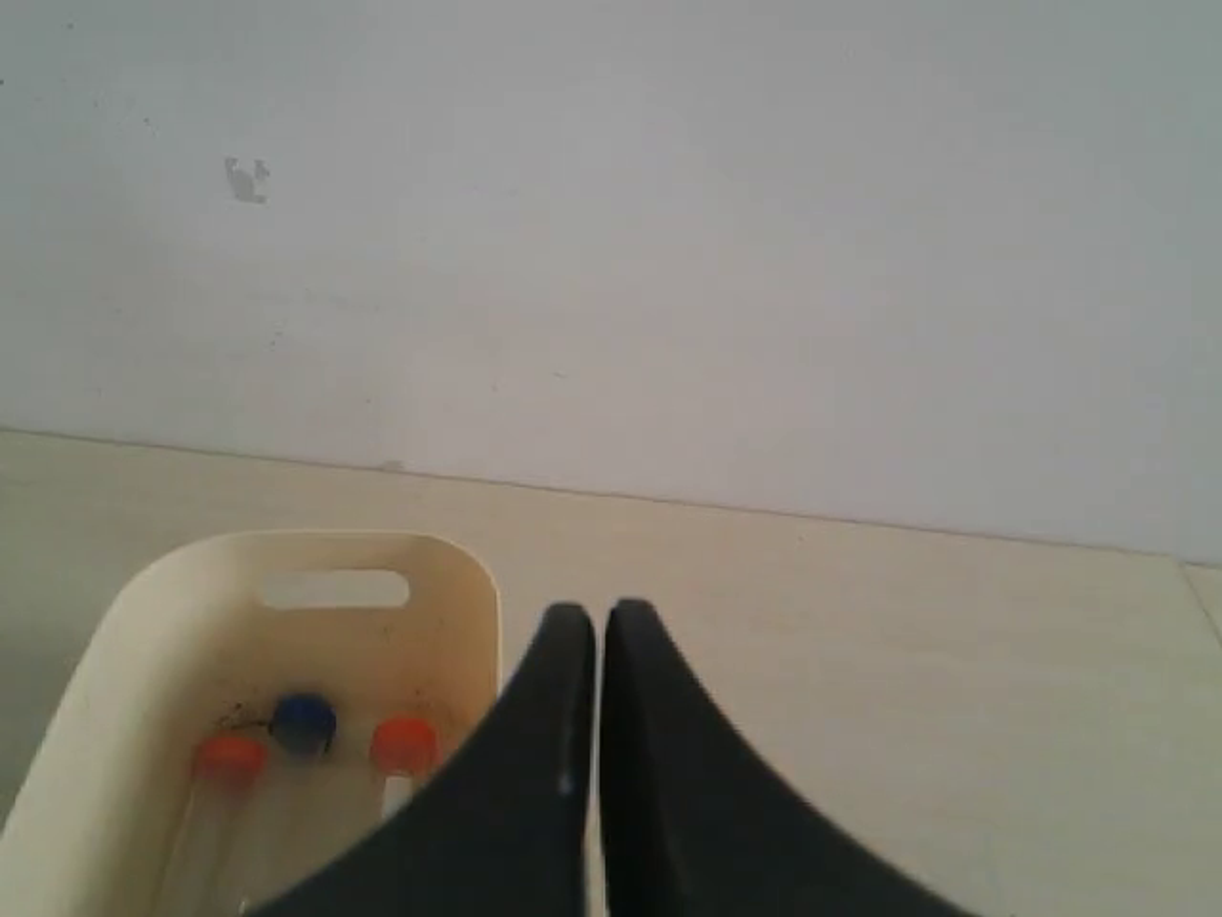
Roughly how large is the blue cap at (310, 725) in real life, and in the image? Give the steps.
True span ≈ 3.5 cm
Edge pixels: (270, 725), (335, 725)
Span in the image = 335 - 270 = 65 px
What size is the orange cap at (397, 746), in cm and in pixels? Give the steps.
True span ≈ 3.6 cm
Edge pixels: (371, 746), (438, 746)
Span in the image = 438 - 371 = 67 px
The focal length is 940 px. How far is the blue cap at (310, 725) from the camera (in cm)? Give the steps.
Distance = focal length * true span / span in the image = 940 * 3.5 / 65 = 50.6 cm
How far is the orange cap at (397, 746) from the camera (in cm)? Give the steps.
Distance = focal length * true span / span in the image = 940 * 3.6 / 67 = 50.5 cm
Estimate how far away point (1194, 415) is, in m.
0.607
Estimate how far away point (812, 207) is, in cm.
54.5
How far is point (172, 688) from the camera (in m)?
0.476
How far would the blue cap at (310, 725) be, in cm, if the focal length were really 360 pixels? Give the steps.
Distance = focal length * true span / span in the image = 360 * 3.5 / 65 = 19.4 cm
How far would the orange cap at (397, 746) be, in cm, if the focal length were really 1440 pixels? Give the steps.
Distance = focal length * true span / span in the image = 1440 * 3.6 / 67 = 77.4 cm
